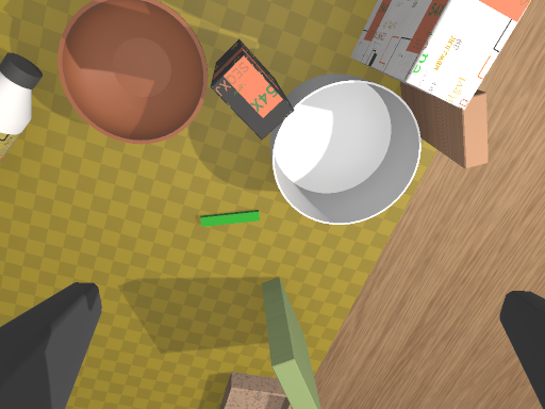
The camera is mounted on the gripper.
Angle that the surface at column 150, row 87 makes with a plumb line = 90°
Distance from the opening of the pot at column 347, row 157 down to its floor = 64 millimeters
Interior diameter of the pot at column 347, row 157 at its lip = 131 millimeters
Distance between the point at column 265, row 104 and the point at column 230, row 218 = 201 millimeters
